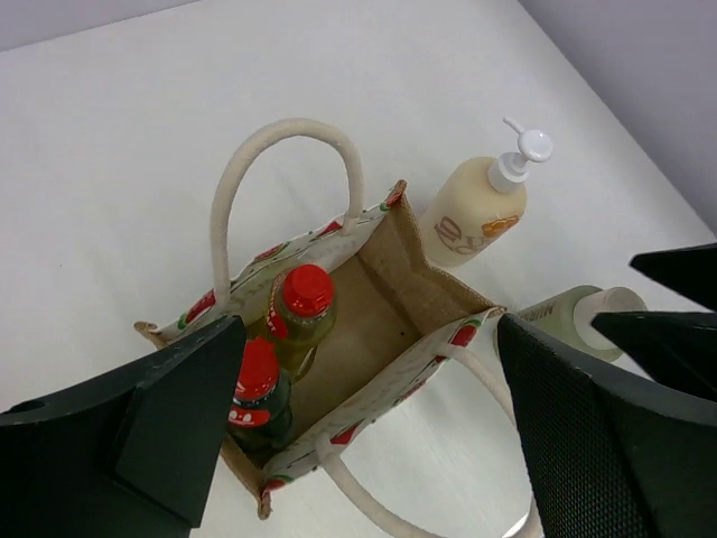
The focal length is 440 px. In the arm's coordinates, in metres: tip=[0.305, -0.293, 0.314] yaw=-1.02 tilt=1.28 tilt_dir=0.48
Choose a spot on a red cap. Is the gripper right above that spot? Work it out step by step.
Red cap: at (307, 294)
Going straight down, the gripper lands at: (301, 406)
Error right in the picture: about -0.014 m
Error up in the picture: about 0.042 m
Picture right, in the arm's axes = (cos(yaw), sin(yaw)) = (cos(-1.02), sin(-1.02)) = (0.523, -0.852)
Picture up, in the arm's axes = (-sin(yaw), cos(yaw)) = (0.852, 0.523)
Move = error right * picture right + error up * picture up = -0.014 * (0.523, -0.852) + 0.042 * (0.852, 0.523) = (0.028, 0.034) m
Goal = tip + move = (0.305, -0.293) + (0.028, 0.034) = (0.333, -0.259) m
Distance to move = sqrt(0.028^2 + 0.034^2) = 0.044 m
Lined up (within 0.02 m)? 0.044 >= 0.02, so no
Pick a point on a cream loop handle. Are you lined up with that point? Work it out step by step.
Cream loop handle: at (292, 128)
Going straight down, the gripper lands at: (301, 406)
Error right in the picture: about -0.030 m
Error up in the picture: about 0.111 m
Picture right, in the arm's axes = (cos(yaw), sin(yaw)) = (cos(-1.02), sin(-1.02)) = (0.523, -0.852)
Picture up, in the arm's axes = (-sin(yaw), cos(yaw)) = (0.852, 0.523)
Move = error right * picture right + error up * picture up = -0.030 * (0.523, -0.852) + 0.111 * (0.852, 0.523) = (0.079, 0.084) m
Goal = tip + move = (0.305, -0.293) + (0.079, 0.084) = (0.384, -0.209) m
Distance to move = sqrt(0.079^2 + 0.084^2) = 0.115 m
Lined up (within 0.02 m)? 0.115 >= 0.02, so no
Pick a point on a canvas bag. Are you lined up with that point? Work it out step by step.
Canvas bag: at (415, 311)
Going straight down, the gripper lands at: (301, 406)
Error right in the picture: about 0.097 m
Error up in the picture: about 0.084 m
Picture right, in the arm's axes = (cos(yaw), sin(yaw)) = (cos(-1.02), sin(-1.02)) = (0.523, -0.852)
Picture up, in the arm's axes = (-sin(yaw), cos(yaw)) = (0.852, 0.523)
Move = error right * picture right + error up * picture up = 0.097 * (0.523, -0.852) + 0.084 * (0.852, 0.523) = (0.122, -0.039) m
Goal = tip + move = (0.305, -0.293) + (0.122, -0.039) = (0.427, -0.332) m
Distance to move = sqrt(0.122^2 + (-0.039)^2) = 0.128 m
Lined up (within 0.02 m)? 0.128 >= 0.02, so no
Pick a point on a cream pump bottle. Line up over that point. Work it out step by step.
Cream pump bottle: at (482, 201)
Going straight down, the gripper lands at: (301, 406)
Error right in the picture: about 0.141 m
Error up in the picture: about 0.167 m
Picture right, in the arm's axes = (cos(yaw), sin(yaw)) = (cos(-1.02), sin(-1.02)) = (0.523, -0.852)
Picture up, in the arm's axes = (-sin(yaw), cos(yaw)) = (0.852, 0.523)
Move = error right * picture right + error up * picture up = 0.141 * (0.523, -0.852) + 0.167 * (0.852, 0.523) = (0.216, -0.033) m
Goal = tip + move = (0.305, -0.293) + (0.216, -0.033) = (0.521, -0.326) m
Distance to move = sqrt(0.216^2 + (-0.033)^2) = 0.219 m
Lined up before moving (within 0.02 m)? 0.219 >= 0.02, so no
